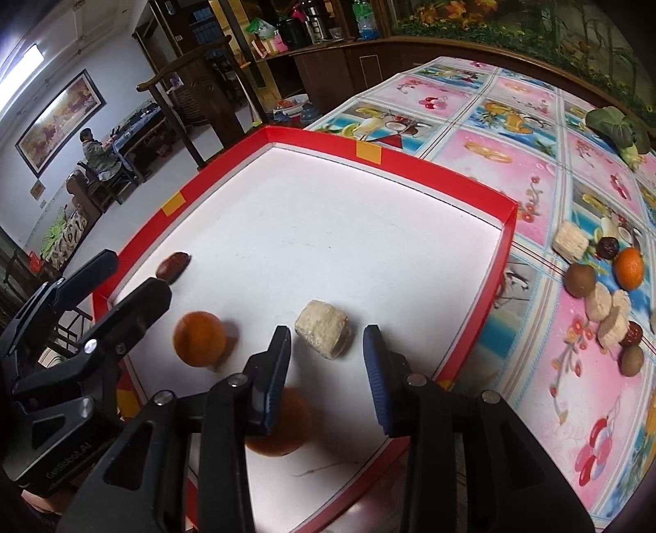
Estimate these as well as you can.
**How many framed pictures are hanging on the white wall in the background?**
One

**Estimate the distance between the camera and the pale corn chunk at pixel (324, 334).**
11.2 cm

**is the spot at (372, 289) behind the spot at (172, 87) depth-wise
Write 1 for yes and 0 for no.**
0

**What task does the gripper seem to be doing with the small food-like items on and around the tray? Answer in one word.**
Sorting

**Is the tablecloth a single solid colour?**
No, it's patterned

